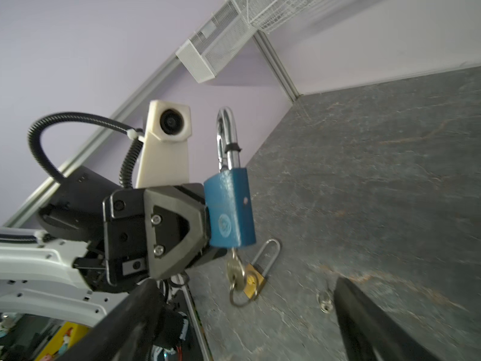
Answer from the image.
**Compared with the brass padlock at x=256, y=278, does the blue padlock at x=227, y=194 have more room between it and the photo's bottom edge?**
Yes

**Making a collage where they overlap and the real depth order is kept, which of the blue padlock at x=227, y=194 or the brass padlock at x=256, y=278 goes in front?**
The blue padlock

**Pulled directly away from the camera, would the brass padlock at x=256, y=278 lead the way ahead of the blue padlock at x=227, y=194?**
Yes

